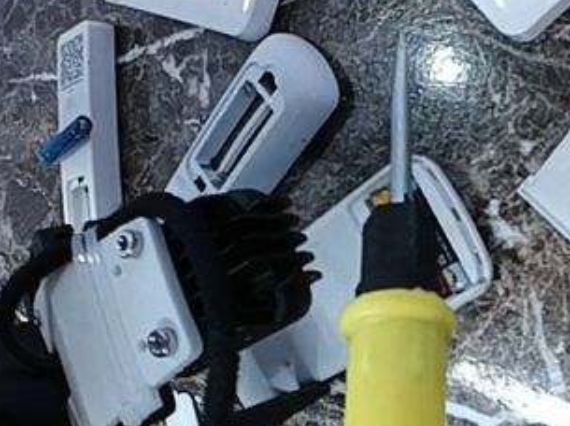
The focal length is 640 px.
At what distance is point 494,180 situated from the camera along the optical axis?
0.214m

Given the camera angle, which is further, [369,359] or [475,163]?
[475,163]

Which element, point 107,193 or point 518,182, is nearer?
point 518,182

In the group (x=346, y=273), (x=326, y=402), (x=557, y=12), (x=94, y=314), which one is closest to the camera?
(x=94, y=314)

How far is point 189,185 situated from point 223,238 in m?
0.143

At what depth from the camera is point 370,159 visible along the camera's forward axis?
24.7cm

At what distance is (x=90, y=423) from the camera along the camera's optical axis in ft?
0.580

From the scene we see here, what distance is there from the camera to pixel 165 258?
146 millimetres

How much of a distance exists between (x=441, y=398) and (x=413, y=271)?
0.020 meters

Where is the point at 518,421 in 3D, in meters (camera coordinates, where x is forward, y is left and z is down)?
(0.209, -0.083, 0.074)

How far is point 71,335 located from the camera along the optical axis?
177 mm

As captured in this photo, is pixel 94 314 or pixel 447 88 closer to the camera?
pixel 94 314

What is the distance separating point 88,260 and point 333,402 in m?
0.137

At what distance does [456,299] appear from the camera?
0.216 metres

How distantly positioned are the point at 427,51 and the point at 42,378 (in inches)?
6.85

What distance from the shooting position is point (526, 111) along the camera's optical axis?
0.206m

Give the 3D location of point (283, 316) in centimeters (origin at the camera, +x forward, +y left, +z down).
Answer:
(14.3, 0.1, 2.3)

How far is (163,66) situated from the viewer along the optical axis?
1.077 feet

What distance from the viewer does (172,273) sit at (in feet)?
0.477

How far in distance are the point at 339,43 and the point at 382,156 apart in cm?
5.1

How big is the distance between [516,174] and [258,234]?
0.108 metres

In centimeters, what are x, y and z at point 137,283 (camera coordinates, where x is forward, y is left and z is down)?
(15.2, 3.6, 1.6)

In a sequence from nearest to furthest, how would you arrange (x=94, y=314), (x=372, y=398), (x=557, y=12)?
(x=372, y=398) < (x=94, y=314) < (x=557, y=12)
